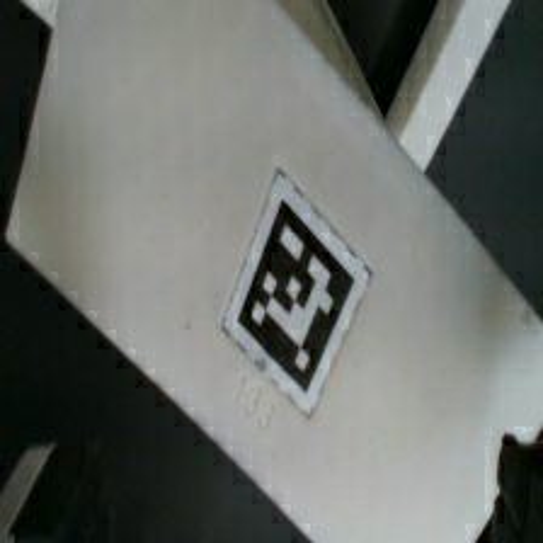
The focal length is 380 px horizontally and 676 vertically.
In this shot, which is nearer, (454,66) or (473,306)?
(473,306)

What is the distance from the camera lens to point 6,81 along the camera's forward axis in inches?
9.68

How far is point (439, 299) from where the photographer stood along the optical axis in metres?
0.086

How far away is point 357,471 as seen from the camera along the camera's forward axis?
9.5 cm

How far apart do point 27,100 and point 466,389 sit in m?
0.275

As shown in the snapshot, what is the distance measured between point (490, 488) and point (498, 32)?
202 millimetres

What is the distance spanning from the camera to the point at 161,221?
0.084m

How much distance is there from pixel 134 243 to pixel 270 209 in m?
0.031

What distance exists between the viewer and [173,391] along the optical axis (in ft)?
0.300

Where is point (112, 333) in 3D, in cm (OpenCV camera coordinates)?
(-3.8, 0.9, 8.9)

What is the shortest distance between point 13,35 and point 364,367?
25.5cm

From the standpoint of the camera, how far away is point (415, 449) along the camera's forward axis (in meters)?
0.093

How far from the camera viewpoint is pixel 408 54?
24.3cm

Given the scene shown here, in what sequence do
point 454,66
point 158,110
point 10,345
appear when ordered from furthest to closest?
point 10,345 → point 454,66 → point 158,110

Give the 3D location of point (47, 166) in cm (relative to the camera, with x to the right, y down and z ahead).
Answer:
(-4.9, -1.2, 8.3)

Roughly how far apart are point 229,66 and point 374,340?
47mm

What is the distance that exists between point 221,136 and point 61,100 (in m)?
0.034

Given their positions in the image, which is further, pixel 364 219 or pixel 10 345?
pixel 10 345

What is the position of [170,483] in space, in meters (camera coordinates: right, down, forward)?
(-0.092, 0.108, 0.339)

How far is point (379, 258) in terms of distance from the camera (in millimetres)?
85

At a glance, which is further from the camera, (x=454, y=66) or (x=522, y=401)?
(x=454, y=66)

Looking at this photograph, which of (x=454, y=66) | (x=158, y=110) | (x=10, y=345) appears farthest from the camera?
(x=10, y=345)

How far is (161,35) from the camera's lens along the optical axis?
0.254ft
